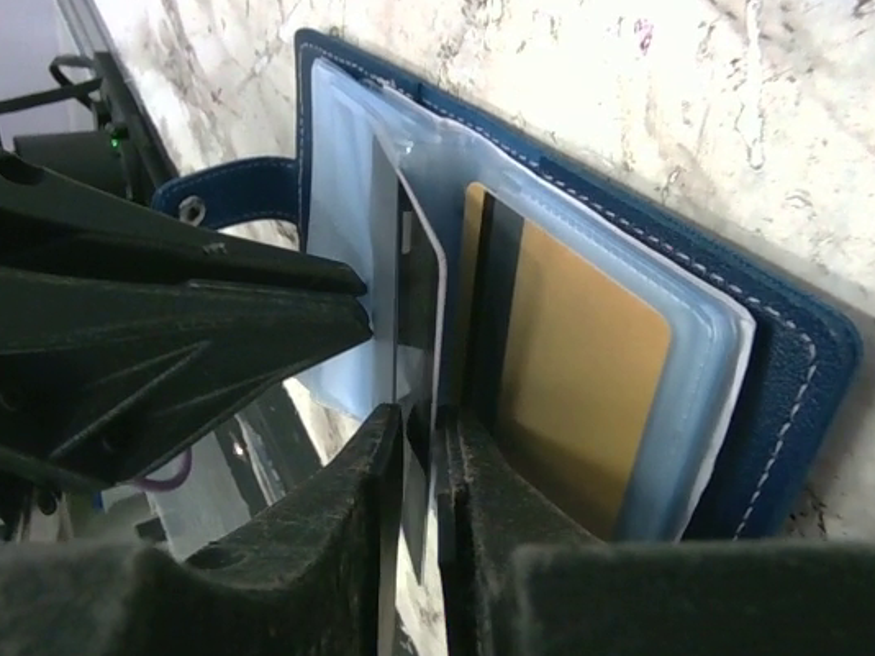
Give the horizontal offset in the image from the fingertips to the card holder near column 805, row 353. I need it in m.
right: 0.048 m
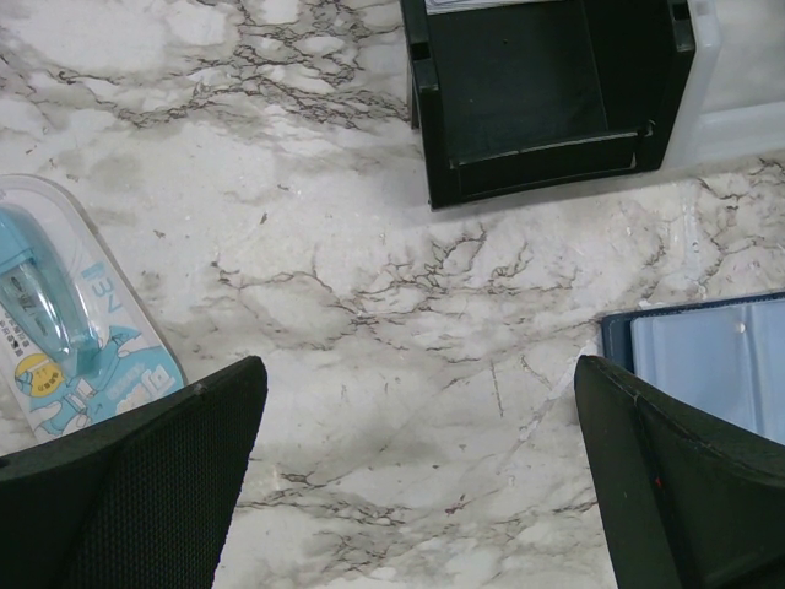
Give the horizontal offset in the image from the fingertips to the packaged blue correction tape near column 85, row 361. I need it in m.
left: 0.179 m
